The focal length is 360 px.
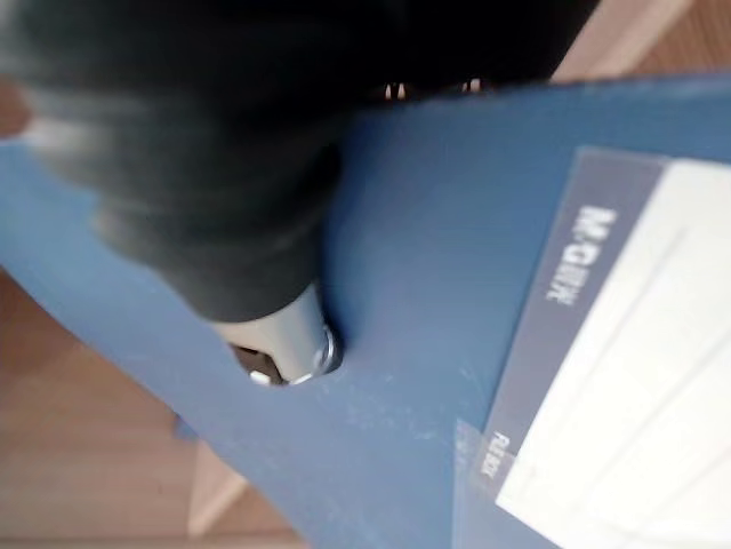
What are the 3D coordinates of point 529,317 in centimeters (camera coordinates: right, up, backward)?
(3.3, -0.5, -6.5)

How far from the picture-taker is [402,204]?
0.213 feet

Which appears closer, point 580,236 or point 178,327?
point 580,236

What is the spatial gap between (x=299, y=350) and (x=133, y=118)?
0.056 m

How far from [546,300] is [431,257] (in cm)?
2.1

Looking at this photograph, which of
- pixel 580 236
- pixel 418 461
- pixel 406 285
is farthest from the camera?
pixel 418 461

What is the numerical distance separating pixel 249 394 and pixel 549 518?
105 mm

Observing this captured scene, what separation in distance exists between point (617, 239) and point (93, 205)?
142 mm

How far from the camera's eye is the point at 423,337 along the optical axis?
8.1 cm

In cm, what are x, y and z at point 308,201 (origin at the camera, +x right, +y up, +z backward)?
(-0.7, 1.5, -6.1)

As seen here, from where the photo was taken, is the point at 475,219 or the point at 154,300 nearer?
the point at 475,219

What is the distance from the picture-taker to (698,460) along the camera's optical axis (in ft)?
0.210

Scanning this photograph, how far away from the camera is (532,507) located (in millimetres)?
97

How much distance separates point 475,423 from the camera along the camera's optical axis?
0.089 meters

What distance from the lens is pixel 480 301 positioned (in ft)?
0.224

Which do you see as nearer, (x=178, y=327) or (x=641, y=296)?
(x=641, y=296)

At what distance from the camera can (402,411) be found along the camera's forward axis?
3.96 inches

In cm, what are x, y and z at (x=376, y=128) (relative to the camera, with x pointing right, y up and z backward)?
(0.5, 2.7, -5.9)

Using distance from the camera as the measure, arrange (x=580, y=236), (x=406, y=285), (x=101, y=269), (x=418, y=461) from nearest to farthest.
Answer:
(x=580, y=236) < (x=406, y=285) < (x=418, y=461) < (x=101, y=269)

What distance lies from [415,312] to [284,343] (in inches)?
1.19

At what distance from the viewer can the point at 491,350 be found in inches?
2.90

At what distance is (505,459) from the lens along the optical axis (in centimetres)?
9.1
